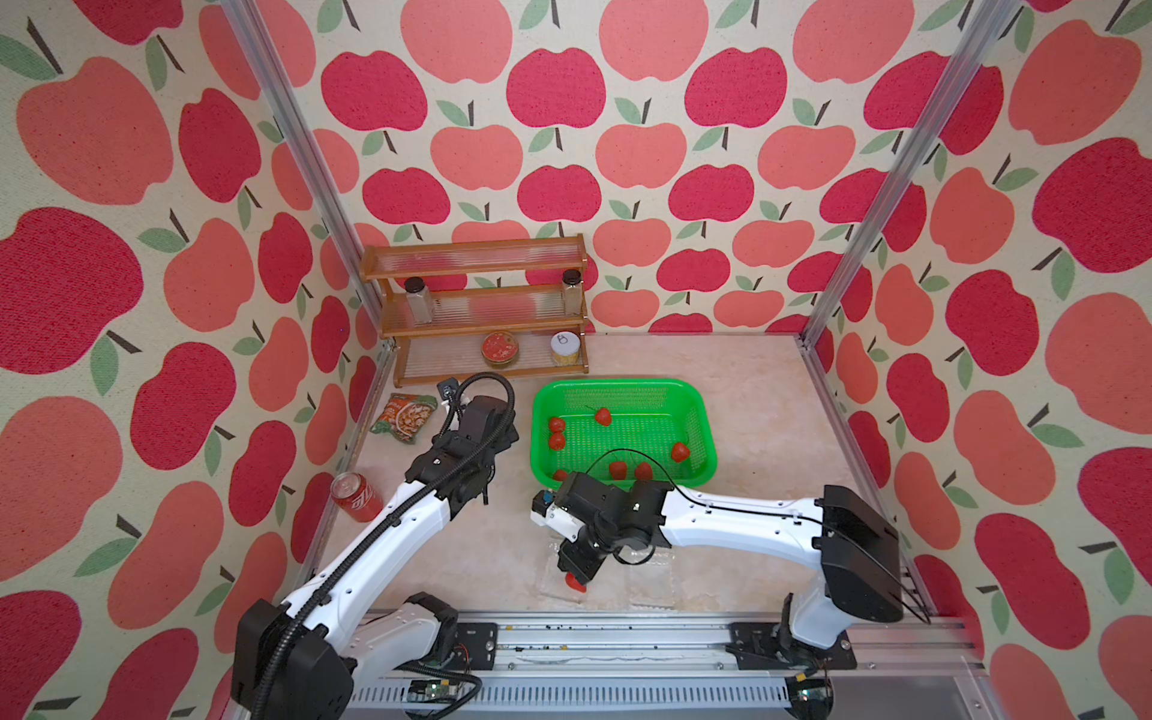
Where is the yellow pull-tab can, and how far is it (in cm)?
(566, 346), 112.5 cm
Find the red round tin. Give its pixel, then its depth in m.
(498, 350), 1.140 m
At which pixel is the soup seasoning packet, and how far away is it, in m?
(405, 416), 1.042 m
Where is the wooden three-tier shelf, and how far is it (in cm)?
(482, 308), 118.4 cm
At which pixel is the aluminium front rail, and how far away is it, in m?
(617, 667), 0.743 m
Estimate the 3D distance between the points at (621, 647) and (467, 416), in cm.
50.8
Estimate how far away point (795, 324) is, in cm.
124.1
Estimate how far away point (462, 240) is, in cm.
105.2
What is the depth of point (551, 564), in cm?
84.4
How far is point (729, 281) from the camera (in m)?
1.149
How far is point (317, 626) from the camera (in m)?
0.405
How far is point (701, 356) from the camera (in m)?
1.179
